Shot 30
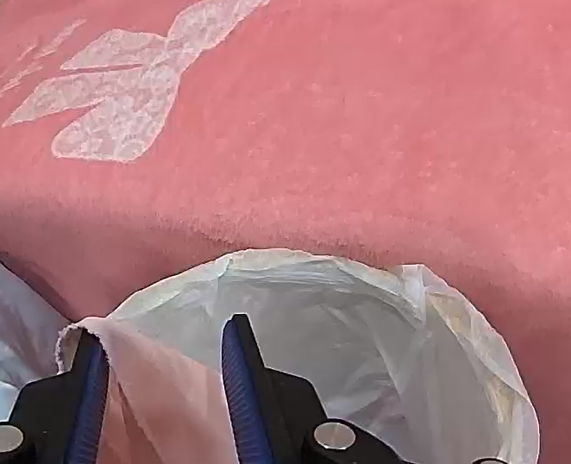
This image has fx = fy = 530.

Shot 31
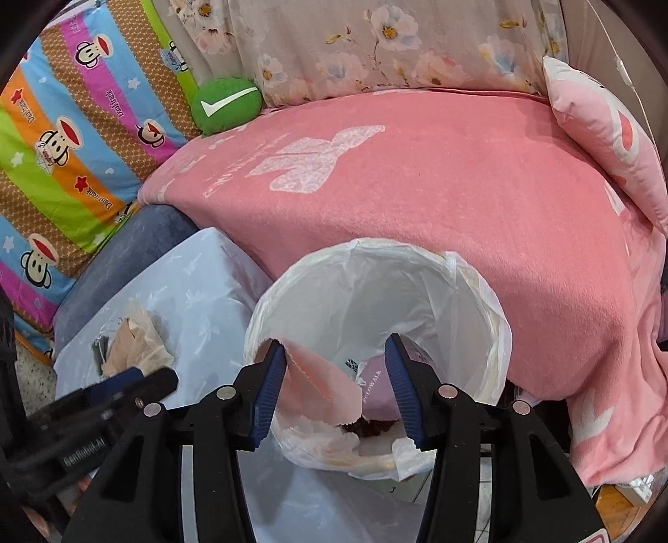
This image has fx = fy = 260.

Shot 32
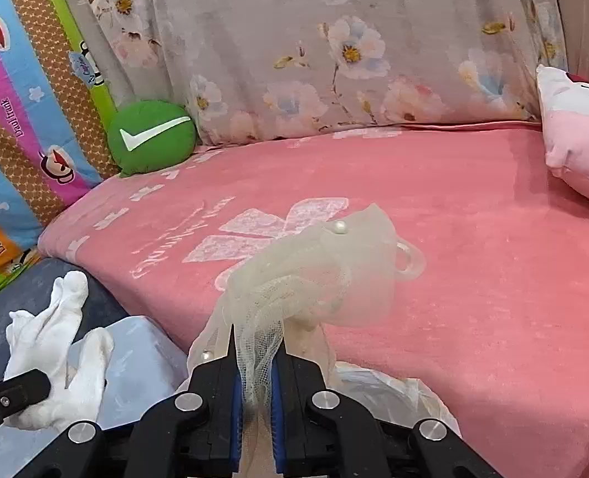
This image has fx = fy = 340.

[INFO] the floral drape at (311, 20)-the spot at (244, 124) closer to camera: floral drape at (311, 20)
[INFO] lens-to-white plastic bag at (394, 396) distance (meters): 0.32
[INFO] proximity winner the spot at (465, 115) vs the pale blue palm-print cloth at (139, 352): pale blue palm-print cloth at (139, 352)
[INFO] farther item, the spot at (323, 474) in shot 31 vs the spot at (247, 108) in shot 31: spot at (247, 108) in shot 31
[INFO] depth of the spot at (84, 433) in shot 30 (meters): 0.09
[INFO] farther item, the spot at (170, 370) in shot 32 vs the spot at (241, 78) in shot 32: spot at (241, 78) in shot 32
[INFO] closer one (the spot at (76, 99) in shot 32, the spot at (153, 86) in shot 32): spot at (76, 99) in shot 32
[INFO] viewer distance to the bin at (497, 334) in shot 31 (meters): 0.19
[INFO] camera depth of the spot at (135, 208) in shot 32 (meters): 0.90
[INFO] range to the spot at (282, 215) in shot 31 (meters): 0.38
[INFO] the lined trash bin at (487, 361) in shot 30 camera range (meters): 0.24
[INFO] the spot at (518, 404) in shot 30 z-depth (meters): 0.22
